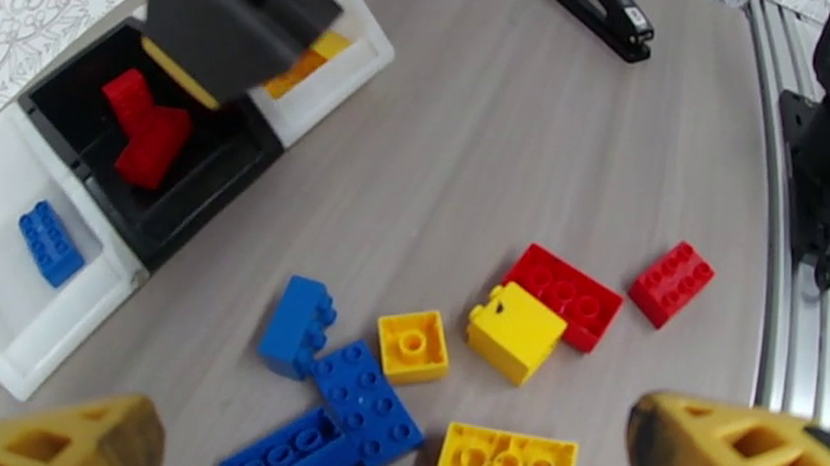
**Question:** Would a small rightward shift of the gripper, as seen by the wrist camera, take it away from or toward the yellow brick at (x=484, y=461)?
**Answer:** toward

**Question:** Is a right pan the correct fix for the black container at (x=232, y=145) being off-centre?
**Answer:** no

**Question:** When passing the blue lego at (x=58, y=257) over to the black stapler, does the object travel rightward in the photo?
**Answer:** yes

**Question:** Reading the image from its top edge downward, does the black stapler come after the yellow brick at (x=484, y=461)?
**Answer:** no

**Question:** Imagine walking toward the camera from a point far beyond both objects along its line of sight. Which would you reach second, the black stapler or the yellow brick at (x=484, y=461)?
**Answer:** the yellow brick

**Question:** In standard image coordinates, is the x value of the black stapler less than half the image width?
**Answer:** no

